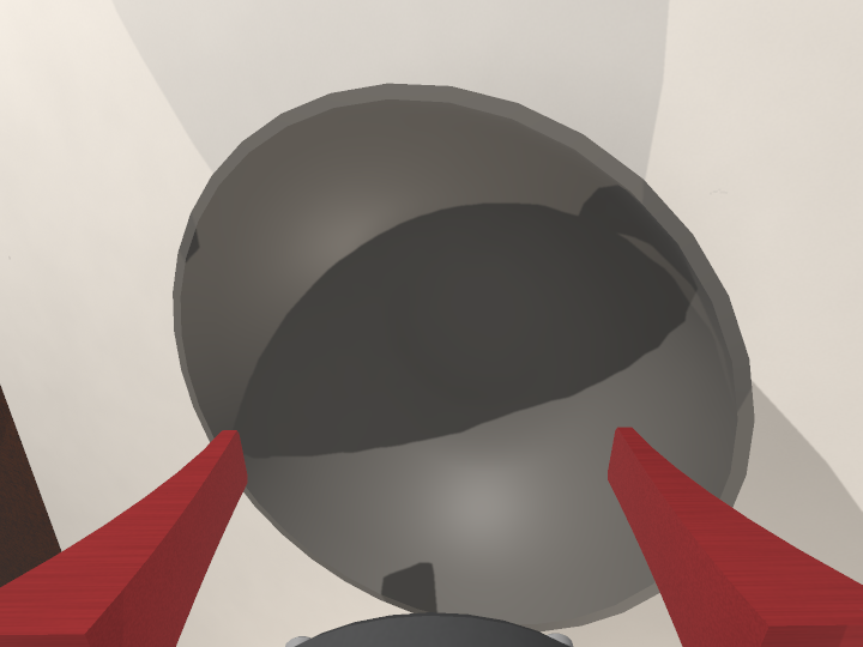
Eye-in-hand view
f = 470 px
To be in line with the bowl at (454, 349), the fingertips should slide 0.011 m right.
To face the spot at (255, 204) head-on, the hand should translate 0.051 m left and 0.061 m up.
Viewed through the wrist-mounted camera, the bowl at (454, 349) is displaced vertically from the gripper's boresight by 0.002 m up.
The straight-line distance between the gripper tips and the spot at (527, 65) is 0.119 m.
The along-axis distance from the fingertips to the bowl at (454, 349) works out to 0.060 m.
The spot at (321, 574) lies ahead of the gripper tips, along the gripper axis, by 0.090 m.
